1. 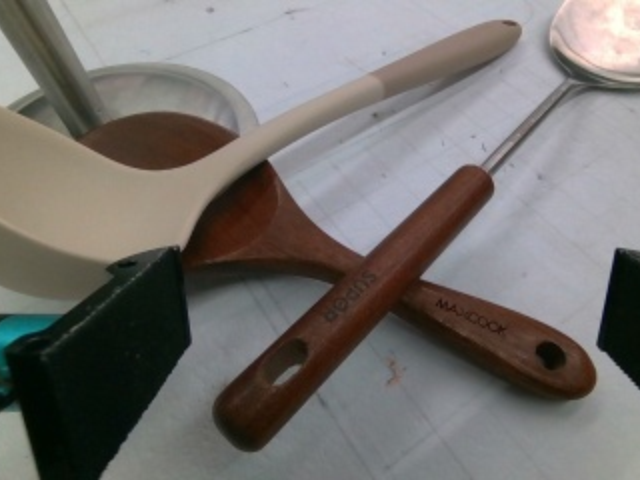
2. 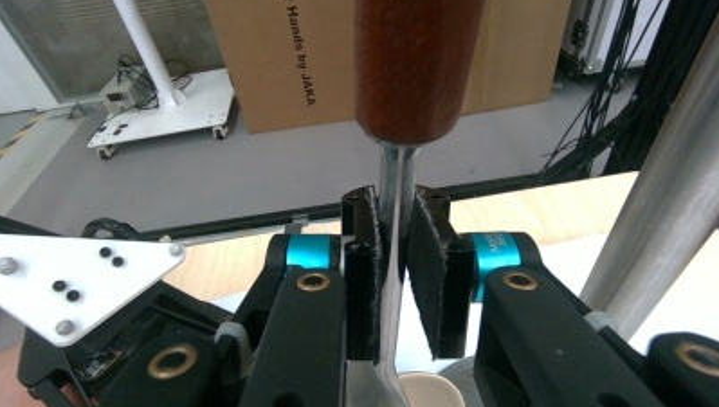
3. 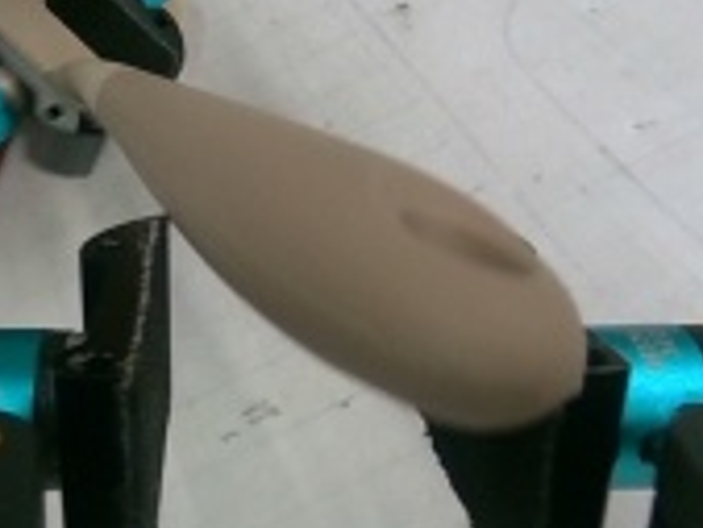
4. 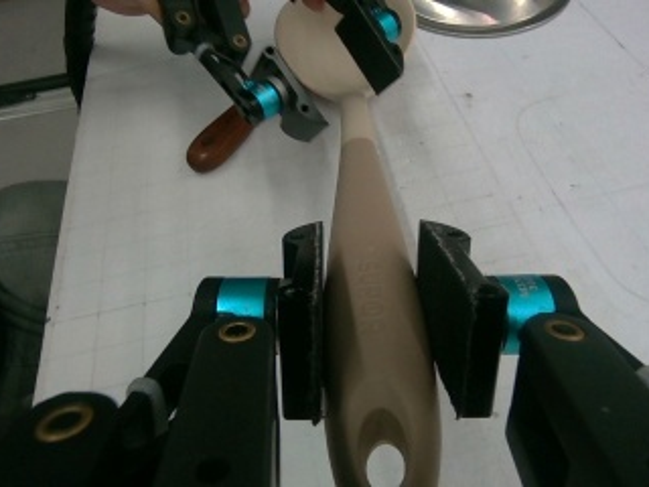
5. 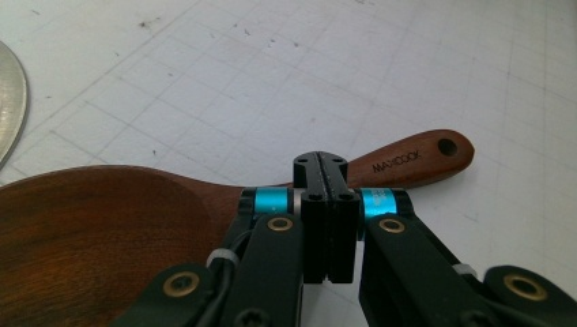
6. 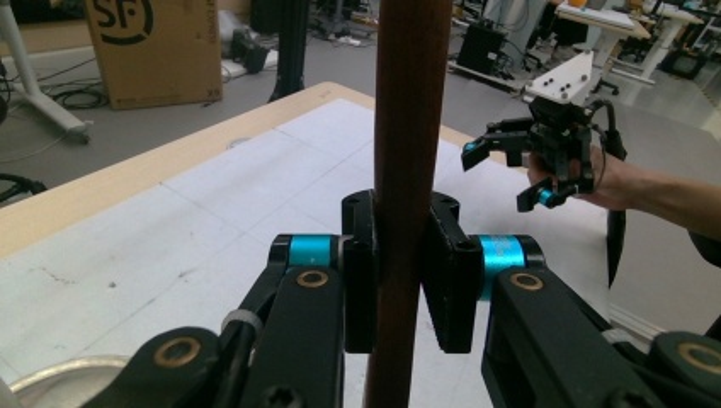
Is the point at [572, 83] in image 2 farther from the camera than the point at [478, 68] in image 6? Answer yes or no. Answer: No
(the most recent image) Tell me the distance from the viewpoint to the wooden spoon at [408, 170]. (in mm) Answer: 83 mm
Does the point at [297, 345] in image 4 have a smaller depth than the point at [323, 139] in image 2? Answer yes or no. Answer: Yes
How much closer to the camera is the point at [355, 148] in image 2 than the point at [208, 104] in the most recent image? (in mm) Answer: 316 mm
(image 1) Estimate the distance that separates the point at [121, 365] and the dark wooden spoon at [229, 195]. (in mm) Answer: 108 mm
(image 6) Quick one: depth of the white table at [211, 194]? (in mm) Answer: 432 mm
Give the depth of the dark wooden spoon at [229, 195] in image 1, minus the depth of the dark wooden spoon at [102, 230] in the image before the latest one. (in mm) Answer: 74 mm
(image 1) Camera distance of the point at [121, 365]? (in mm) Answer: 76 mm
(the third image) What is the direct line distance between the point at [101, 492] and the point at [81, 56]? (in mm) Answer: 151 mm
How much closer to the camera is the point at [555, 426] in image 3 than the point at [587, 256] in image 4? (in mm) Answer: 132 mm
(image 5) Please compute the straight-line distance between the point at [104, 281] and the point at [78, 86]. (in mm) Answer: 100 mm
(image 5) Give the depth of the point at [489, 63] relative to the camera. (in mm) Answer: 196 mm
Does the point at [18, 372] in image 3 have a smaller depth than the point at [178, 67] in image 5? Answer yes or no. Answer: Yes
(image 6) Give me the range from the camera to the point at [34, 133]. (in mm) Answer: 1492 mm
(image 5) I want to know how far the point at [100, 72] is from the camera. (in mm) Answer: 148 mm
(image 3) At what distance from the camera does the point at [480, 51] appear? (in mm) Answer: 280 mm
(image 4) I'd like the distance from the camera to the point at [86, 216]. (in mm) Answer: 257 mm
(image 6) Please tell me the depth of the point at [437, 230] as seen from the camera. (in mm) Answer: 84 mm
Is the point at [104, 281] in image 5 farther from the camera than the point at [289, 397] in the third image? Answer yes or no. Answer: No
